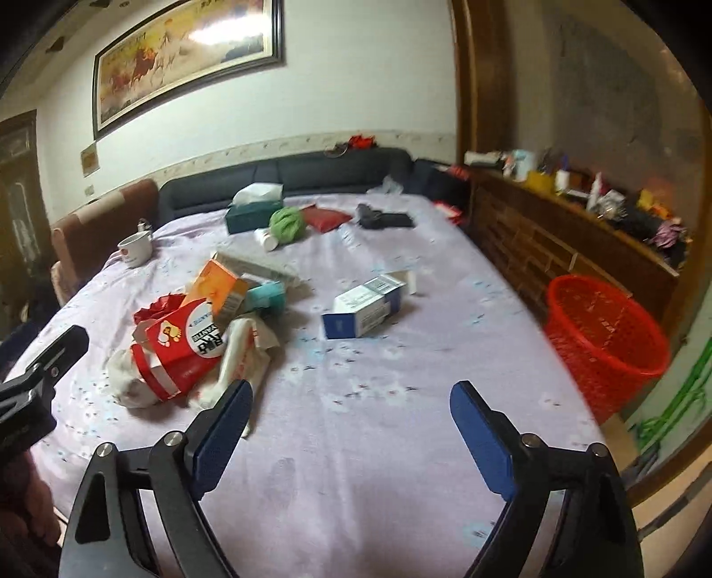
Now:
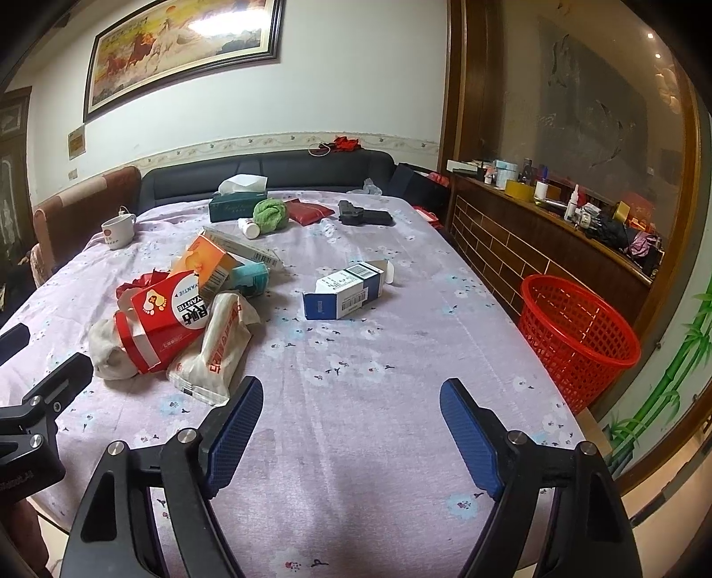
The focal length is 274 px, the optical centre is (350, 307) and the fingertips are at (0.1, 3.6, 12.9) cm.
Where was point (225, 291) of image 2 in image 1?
[241, 316]
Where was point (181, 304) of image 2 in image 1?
[196, 334]
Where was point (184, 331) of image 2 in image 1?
[201, 360]
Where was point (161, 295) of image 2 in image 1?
[175, 326]
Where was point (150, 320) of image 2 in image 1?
[166, 352]
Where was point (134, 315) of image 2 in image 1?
[150, 346]
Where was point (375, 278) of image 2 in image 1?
[396, 292]
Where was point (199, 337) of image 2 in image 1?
[216, 366]
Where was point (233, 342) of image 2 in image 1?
[251, 368]
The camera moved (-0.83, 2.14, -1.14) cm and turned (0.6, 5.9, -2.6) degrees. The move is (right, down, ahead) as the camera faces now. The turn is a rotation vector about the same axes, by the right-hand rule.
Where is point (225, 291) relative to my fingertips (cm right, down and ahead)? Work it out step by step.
Same point in image 1: (241, 316)
Lens distortion: too large to triangulate
Estimated depth ~ 25.1 cm
Right of the camera ~ -12.4 cm
Down from the camera ~ -1.6 cm
From the fingertips = (right, down, depth) - fingertips = (-12.4, -1.6, 25.1) - (0.1, 3.6, 12.9) = (-12.5, -5.2, 12.2) cm
Between the fingers? no
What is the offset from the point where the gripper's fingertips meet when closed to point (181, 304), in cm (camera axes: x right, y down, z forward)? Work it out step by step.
Same point in image 1: (196, 334)
Lens distortion: too large to triangulate
Estimated depth ~ 20.6 cm
Right of the camera ~ -14.8 cm
Down from the camera ~ -0.2 cm
From the fingertips = (right, down, depth) - fingertips = (-14.8, -0.2, 20.6) - (0.1, 3.6, 12.9) = (-14.9, -3.8, 7.7) cm
Between the fingers? no
